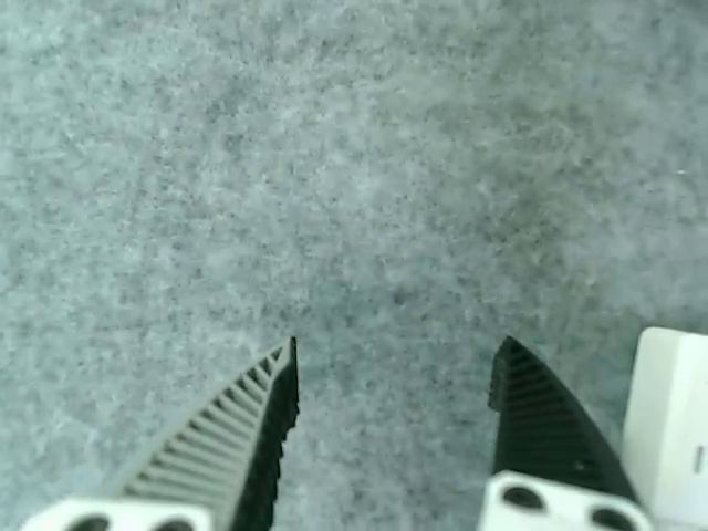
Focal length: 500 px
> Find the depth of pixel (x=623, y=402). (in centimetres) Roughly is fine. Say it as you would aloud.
thirteen centimetres
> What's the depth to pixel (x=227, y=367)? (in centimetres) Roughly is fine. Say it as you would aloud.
thirteen centimetres
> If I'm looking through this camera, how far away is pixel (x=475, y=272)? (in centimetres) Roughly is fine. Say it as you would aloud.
thirteen centimetres
